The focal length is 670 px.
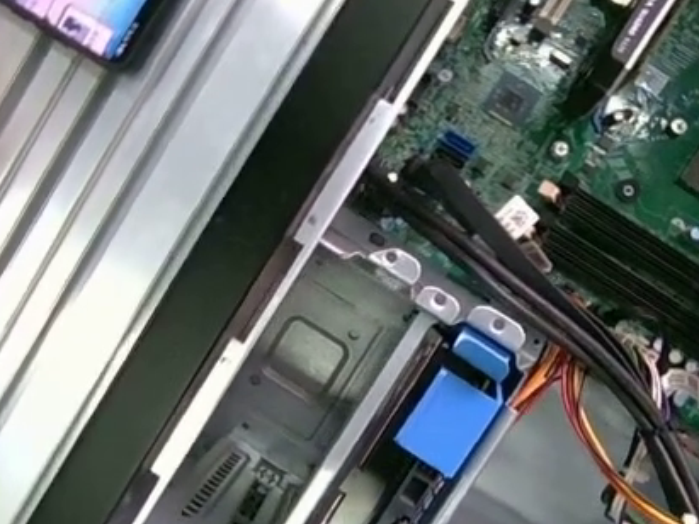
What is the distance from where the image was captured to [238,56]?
355mm

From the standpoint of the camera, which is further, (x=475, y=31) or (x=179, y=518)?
(x=475, y=31)

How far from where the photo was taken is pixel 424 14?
18.0cm

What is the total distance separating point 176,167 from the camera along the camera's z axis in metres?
0.355

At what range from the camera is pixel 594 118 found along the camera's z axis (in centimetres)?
31.7

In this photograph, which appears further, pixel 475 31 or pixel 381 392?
pixel 475 31

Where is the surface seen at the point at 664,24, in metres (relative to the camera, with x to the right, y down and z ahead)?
(0.121, -0.090, 0.261)

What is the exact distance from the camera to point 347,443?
0.196 m

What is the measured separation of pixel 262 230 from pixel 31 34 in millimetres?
257

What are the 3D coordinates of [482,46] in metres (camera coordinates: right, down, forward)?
(0.064, -0.103, 0.331)

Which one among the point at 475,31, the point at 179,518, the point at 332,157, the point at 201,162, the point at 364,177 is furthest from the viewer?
the point at 201,162

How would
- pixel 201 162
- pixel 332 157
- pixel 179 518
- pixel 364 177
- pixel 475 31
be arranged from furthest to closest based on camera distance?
pixel 201 162, pixel 475 31, pixel 364 177, pixel 179 518, pixel 332 157

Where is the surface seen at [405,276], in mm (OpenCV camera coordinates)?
(16, 4, 192)

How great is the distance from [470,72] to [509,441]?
0.187 meters

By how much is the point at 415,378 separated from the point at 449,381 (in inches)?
0.41

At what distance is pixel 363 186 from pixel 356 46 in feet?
0.442

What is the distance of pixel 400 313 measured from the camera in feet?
1.125

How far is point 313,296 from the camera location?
348 millimetres

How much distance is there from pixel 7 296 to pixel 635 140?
332 millimetres

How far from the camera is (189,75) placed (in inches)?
14.02

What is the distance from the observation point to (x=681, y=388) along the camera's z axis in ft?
1.028

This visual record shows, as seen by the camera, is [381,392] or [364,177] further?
[364,177]

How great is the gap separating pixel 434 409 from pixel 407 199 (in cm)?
11.2
